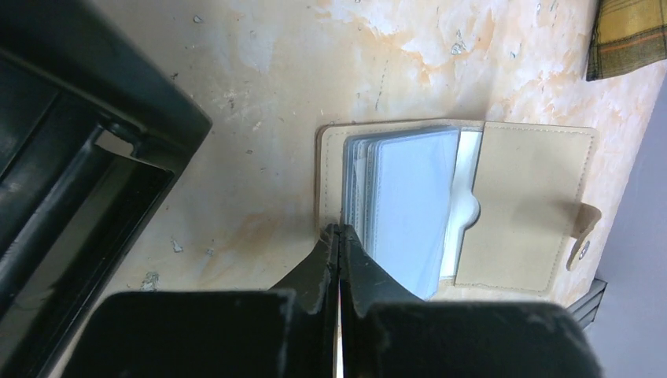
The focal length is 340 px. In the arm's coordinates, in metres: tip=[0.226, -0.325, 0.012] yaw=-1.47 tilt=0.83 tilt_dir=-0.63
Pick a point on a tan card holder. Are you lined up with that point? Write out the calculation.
Tan card holder: pixel (528, 205)
Spot straight below the gripper: (330, 228)
Gap right in the picture ≈ 0.108 m
Gap up in the picture ≈ -0.001 m
Picture right, in the arm's axes = (cos(yaw), sin(yaw)) = (cos(-1.47), sin(-1.47)) = (0.101, -0.995)
Picture up, in the arm's axes = (-sin(yaw), cos(yaw)) = (0.995, 0.101)
Move = gap right · picture right + gap up · picture up = 0.108 · (0.101, -0.995) + (-0.001) · (0.995, 0.101) = (0.010, -0.108) m
New position = tip + move = (0.226, -0.325) + (0.010, -0.108) = (0.236, -0.433) m
Length of the move = √(0.010² + (-0.108)²) = 0.108 m
Lined up (within 0.02 m)? 0.108 ≥ 0.02, so no
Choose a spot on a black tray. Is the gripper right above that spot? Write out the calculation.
Black tray: pixel (79, 158)
Spot straight below the gripper: (330, 228)
Gap right in the picture ≈ -0.084 m
Gap up in the picture ≈ 0.049 m
Picture right, in the arm's axes = (cos(yaw), sin(yaw)) = (cos(-1.47), sin(-1.47)) = (0.101, -0.995)
Picture up, in the arm's axes = (-sin(yaw), cos(yaw)) = (0.995, 0.101)
Move = gap right · picture right + gap up · picture up = -0.084 · (0.101, -0.995) + 0.049 · (0.995, 0.101) = (0.040, 0.089) m
New position = tip + move = (0.226, -0.325) + (0.040, 0.089) = (0.266, -0.236) m
Length of the move = √(0.040² + 0.089²) = 0.098 m
Lined up (within 0.02 m)? 0.098 ≥ 0.02, so no
